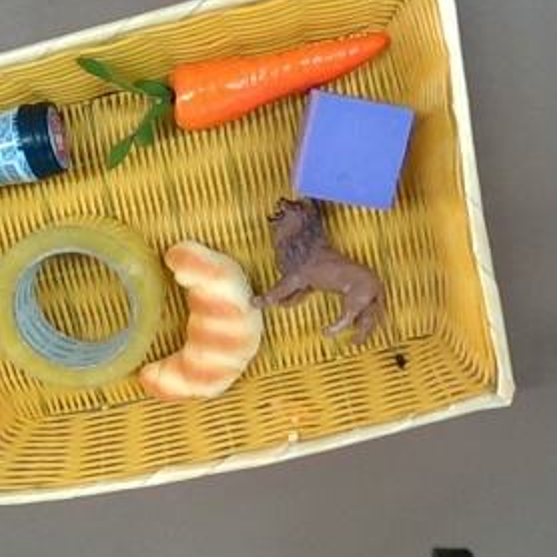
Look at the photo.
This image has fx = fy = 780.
From the viewpoint of someone facing the lens, which side is the purple block located at (351,149) on when compared to the tape, right or left? -> left
Measuring distance in pixels from the image's bottom edge, which of the carrot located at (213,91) or the tape is closer? -> the tape
Seen from the camera, does reaching the striped croissant toy from its right put the hand between the purple block located at (351,149) and the striped croissant toy? -> yes
Scanning the picture right to left like Arabic text, which would you reach first, the striped croissant toy or the tape? -> the striped croissant toy
If you rescaled a life-size picture of the purple block located at (351,149) to the real size of the tape, would it get smaller? -> no
